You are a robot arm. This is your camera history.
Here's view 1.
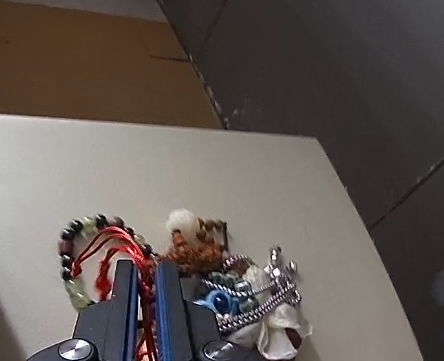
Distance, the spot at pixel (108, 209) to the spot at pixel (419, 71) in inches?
23.2 inches
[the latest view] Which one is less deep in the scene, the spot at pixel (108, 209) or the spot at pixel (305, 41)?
the spot at pixel (108, 209)
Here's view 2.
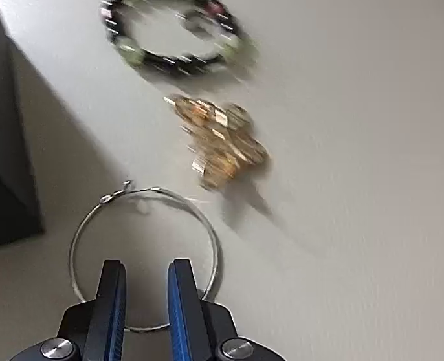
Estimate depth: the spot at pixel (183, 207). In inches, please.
5.4 inches
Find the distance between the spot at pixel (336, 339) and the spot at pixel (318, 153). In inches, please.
2.7 inches
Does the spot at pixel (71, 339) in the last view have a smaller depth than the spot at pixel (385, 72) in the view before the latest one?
yep
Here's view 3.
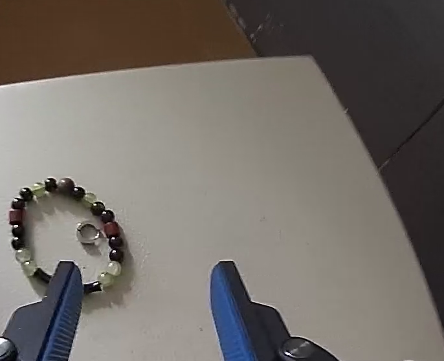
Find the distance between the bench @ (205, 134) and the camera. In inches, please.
10.0 inches
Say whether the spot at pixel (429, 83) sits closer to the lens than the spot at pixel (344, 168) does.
nope
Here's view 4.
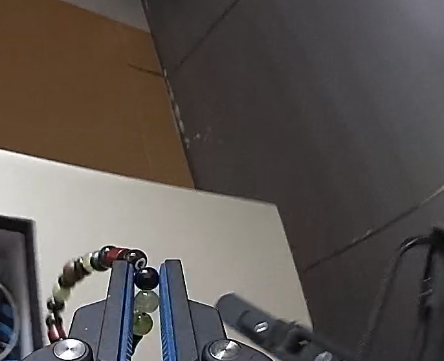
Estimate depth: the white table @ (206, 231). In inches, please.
14.0 inches
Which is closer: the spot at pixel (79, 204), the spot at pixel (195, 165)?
the spot at pixel (79, 204)
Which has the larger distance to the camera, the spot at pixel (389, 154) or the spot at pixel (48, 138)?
the spot at pixel (48, 138)
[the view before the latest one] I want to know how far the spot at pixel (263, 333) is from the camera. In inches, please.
3.4 inches
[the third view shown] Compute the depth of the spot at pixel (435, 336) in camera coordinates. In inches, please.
9.0 inches
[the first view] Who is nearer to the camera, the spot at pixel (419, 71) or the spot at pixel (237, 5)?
the spot at pixel (419, 71)
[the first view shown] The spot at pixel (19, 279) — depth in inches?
6.7 inches
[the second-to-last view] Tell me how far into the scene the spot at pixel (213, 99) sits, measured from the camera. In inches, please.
10.6 inches
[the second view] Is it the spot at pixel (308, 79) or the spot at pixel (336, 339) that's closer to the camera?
the spot at pixel (336, 339)
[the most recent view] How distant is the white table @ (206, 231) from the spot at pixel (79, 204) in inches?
4.8 inches
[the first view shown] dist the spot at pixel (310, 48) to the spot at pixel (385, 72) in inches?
7.9 inches
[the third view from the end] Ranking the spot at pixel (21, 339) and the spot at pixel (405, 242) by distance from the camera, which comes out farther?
the spot at pixel (405, 242)
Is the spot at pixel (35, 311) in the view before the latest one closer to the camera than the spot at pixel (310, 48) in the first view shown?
yep
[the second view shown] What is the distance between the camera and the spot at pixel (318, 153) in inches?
5.9 inches
